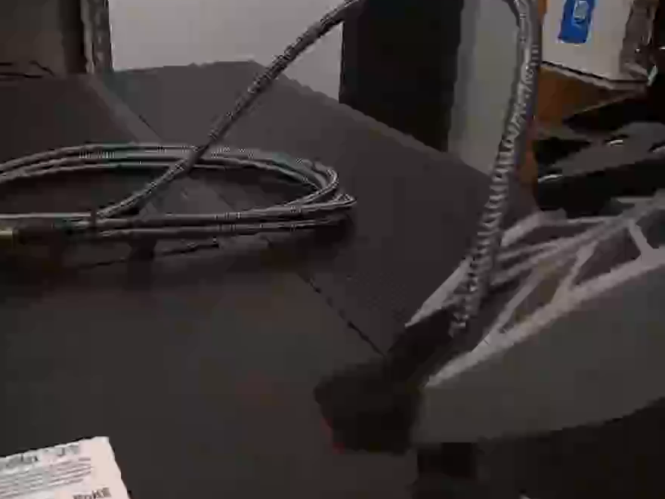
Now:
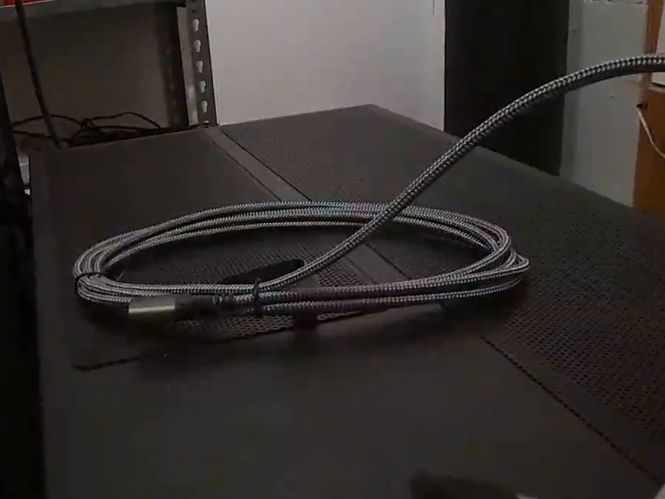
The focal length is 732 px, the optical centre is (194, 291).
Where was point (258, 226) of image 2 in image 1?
[109, 165]
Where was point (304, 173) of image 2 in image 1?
[169, 121]
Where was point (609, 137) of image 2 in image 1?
[494, 111]
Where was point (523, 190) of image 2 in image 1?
[371, 146]
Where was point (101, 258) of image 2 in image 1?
out of view
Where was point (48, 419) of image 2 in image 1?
out of view
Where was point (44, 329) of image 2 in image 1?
out of view
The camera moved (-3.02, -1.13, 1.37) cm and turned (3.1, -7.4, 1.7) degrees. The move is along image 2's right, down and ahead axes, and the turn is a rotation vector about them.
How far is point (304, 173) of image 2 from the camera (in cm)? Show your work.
Same point in image 1: (169, 121)
Lens distortion: small
Corrected for the turn = (169, 121) rotated by (-3.1, 7.4, -1.7) degrees = (259, 161)
Parallax in x = 259 - 304 = -45 px
Pixels from centre = 259 - 194 = 65 px
Depth = (focal length * move right - pixels from centre * move ahead) / parallax = (732 * (-3.02) - 65 * 1.37) / (-45) = (-2210.64 - 89.05) / (-45) = -2299.69 / (-45) = 51.1 cm
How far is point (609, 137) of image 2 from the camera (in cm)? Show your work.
Same point in image 1: (494, 111)
Lens distortion: too large to triangulate
Estimated depth: about 151.8 cm
